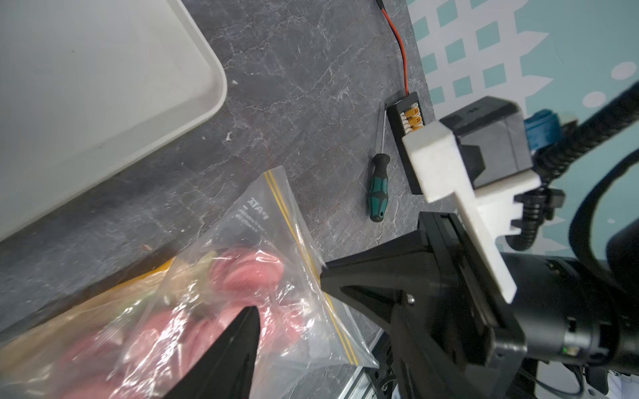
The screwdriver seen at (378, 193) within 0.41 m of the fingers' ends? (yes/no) yes
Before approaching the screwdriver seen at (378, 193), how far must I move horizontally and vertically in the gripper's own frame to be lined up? right by 0.073 m; down by 0.043 m
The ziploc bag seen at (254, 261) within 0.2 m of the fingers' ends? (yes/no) yes
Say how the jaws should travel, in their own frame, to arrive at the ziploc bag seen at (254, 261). left by 0.054 m; down by 0.037 m; forward by 0.074 m
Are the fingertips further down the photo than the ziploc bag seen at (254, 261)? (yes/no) yes
